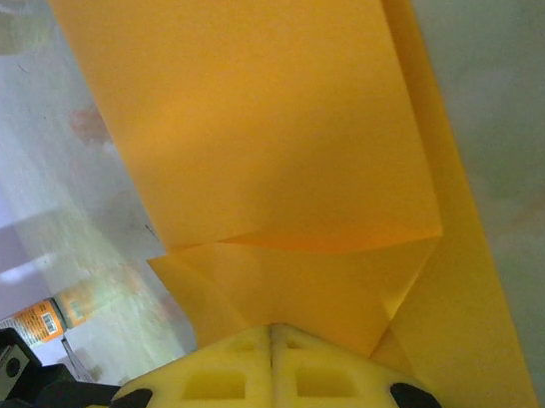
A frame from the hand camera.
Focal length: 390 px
Input: Find the depth of the surface at (244,407). Answer in centimeters.
Output: 6.0
Input: Depth comparison between the surface at (279,216) and the surface at (31,43): which is farther?
Output: surface at (31,43)
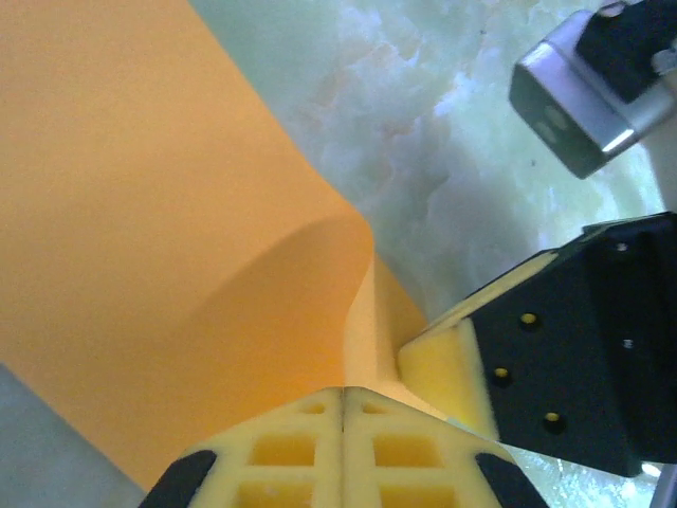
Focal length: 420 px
Input: Find the depth of the surface at (598,144). Answer in centimeters.
Output: 11.9
Input: Depth comparison between the surface at (453,72) and the surface at (208,19): which is farther?
Output: surface at (453,72)
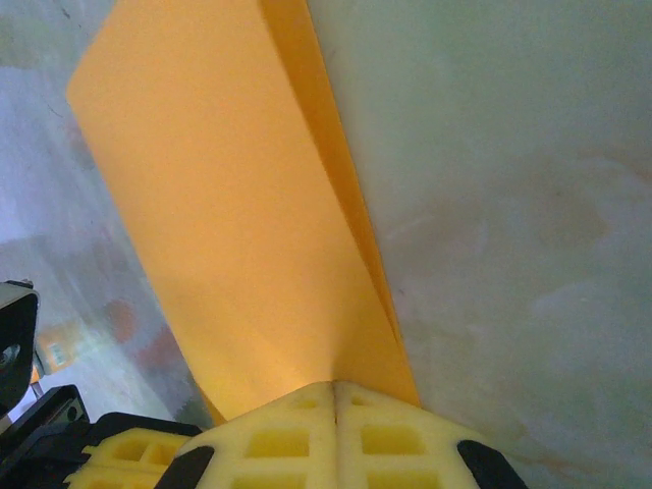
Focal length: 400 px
Input: Find the depth of the surface at (91,341). Answer in centimeters.
Output: 25.1
Input: Depth comparison between the surface at (289,236) and the surface at (49,336): which is farther?
Output: surface at (49,336)
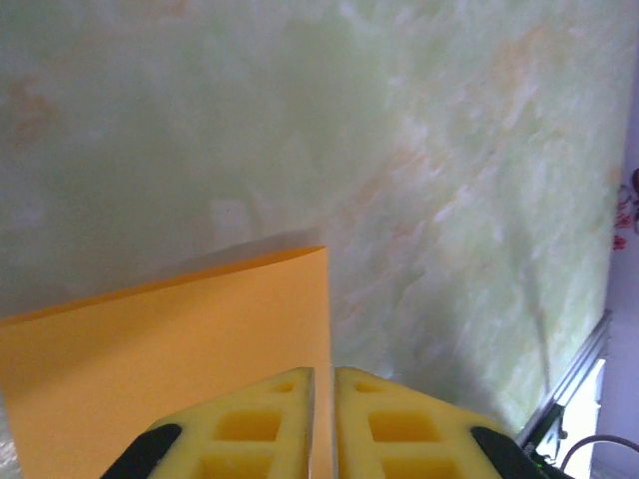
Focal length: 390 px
Input: Find the depth of the surface at (615,56). Answer in centimeters.
Output: 37.3
Input: Depth comparison between the surface at (239,410) and the surface at (67,150): which is farther?
Output: surface at (67,150)
